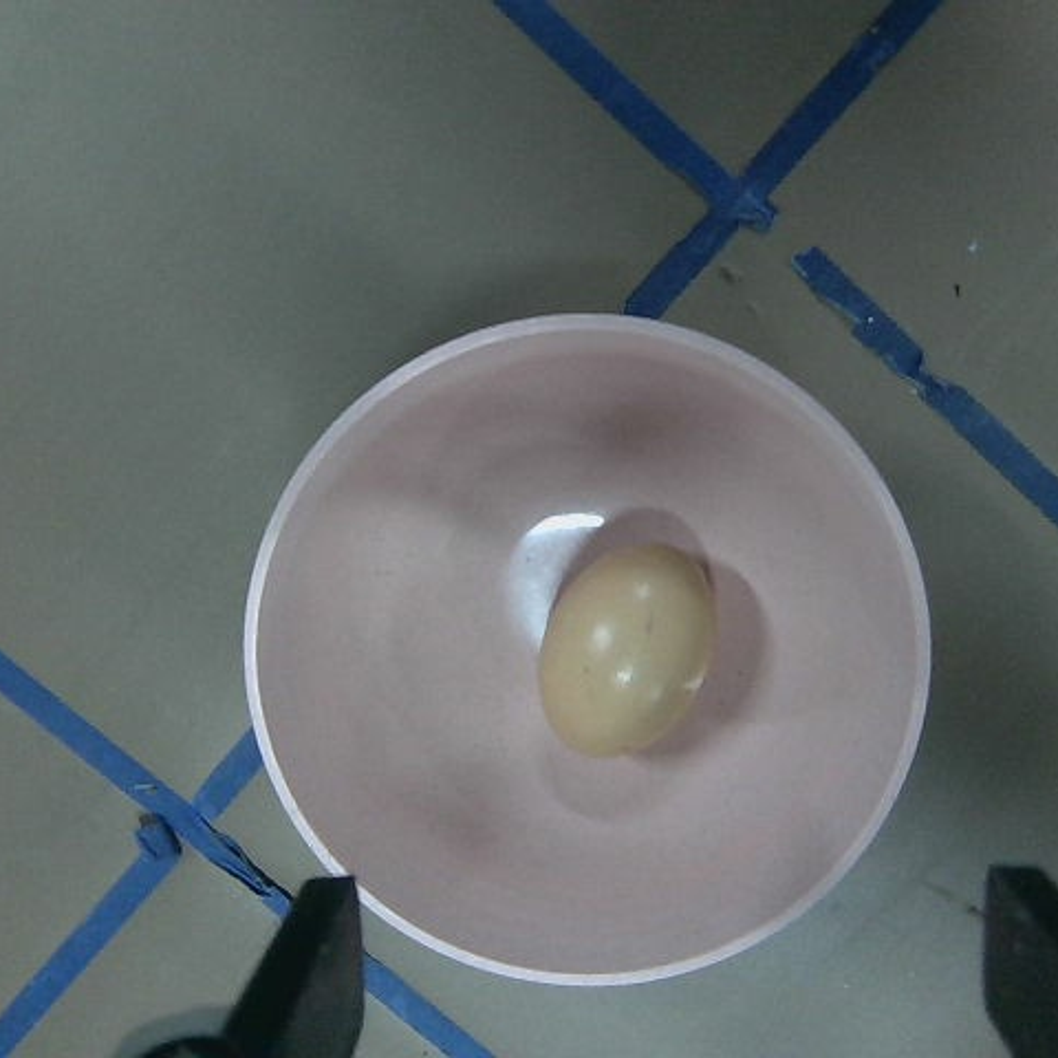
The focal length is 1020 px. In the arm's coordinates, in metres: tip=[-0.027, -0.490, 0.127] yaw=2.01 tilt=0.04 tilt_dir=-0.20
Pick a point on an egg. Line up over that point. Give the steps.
Egg: pixel (627, 649)
Where the gripper would land: (646, 715)
Error right in the picture ~ -0.004 m
Error up in the picture ~ 0.016 m
Picture right, in the arm's axes = (cos(yaw), sin(yaw)) = (cos(2.01), sin(2.01)) = (-0.425, 0.905)
Picture up, in the arm's axes = (-sin(yaw), cos(yaw)) = (-0.905, -0.425)
Move = error right * picture right + error up * picture up = -0.004 * (-0.425, 0.905) + 0.016 * (-0.905, -0.425) = (-0.013, -0.010) m
Target = tip + move = (-0.027, -0.490) + (-0.013, -0.010) = (-0.040, -0.500) m
Length of the move = sqrt((-0.013)**2 + (-0.010)**2) = 0.016 m
Lined up already (within 0.02 m)? 0.016 < 0.02, so yes
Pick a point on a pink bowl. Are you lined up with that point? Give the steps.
Pink bowl: pixel (532, 446)
Where the gripper would land: (646, 715)
Error right in the picture ~ -0.029 m
Error up in the picture ~ 0.066 m
Picture right, in the arm's axes = (cos(yaw), sin(yaw)) = (cos(2.01), sin(2.01)) = (-0.425, 0.905)
Picture up, in the arm's axes = (-sin(yaw), cos(yaw)) = (-0.905, -0.425)
Move = error right * picture right + error up * picture up = -0.029 * (-0.425, 0.905) + 0.066 * (-0.905, -0.425) = (-0.047, -0.054) m
Target = tip + move = (-0.027, -0.490) + (-0.047, -0.054) = (-0.074, -0.544) m
Length of the move = sqrt((-0.047)**2 + (-0.054)**2) = 0.072 m
Lined up (within 0.02 m)? 0.072 >= 0.02, so no
